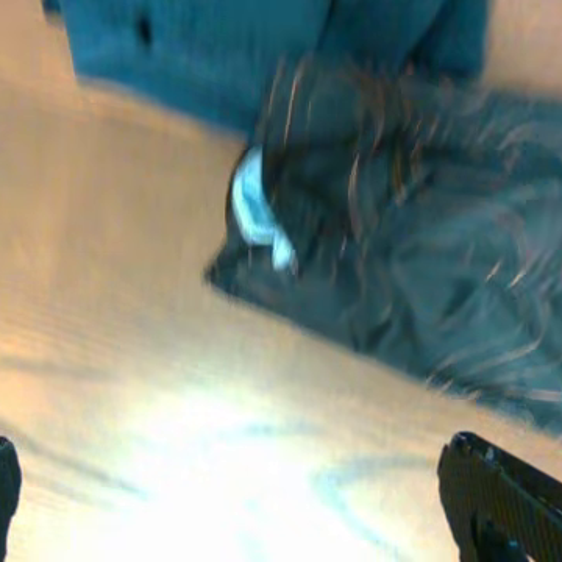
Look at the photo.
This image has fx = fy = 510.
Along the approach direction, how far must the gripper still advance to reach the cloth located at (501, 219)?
24.9 cm
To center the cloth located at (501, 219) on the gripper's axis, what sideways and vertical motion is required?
right: 18.0 cm / down: 3.8 cm
